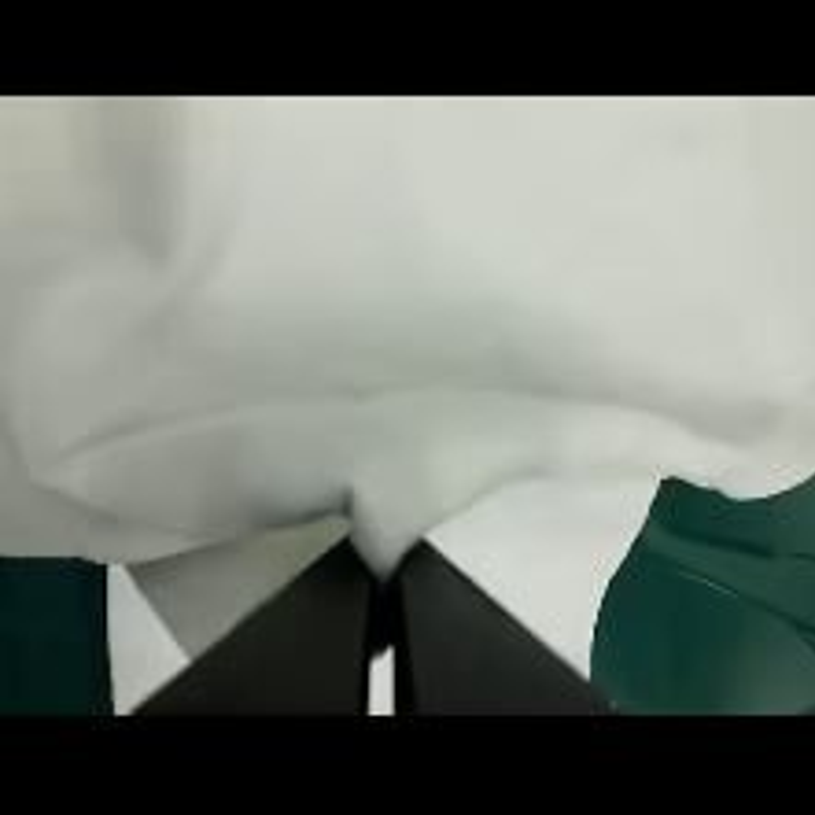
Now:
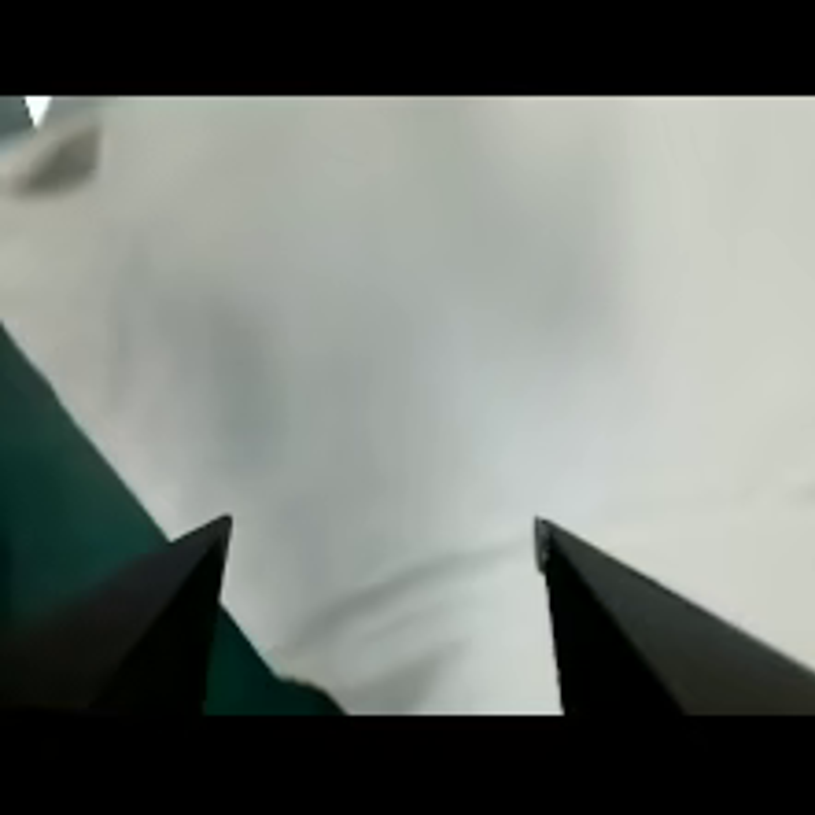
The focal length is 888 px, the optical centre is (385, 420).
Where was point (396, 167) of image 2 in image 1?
out of view
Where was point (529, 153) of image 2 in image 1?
out of view
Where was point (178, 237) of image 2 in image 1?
out of view
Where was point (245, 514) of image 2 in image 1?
out of view
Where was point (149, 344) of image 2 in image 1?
out of view
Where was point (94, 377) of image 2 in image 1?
out of view
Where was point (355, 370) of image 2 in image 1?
out of view
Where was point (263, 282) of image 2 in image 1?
out of view
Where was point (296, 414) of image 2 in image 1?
out of view
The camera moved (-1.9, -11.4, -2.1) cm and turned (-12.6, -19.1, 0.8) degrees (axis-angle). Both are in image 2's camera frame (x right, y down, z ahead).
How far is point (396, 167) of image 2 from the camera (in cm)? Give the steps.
Same point in image 1: out of view, so can't triangulate
Depth ~ 26.0 cm
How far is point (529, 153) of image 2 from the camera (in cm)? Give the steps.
Same point in image 1: out of view, so can't triangulate
Depth ~ 26.5 cm
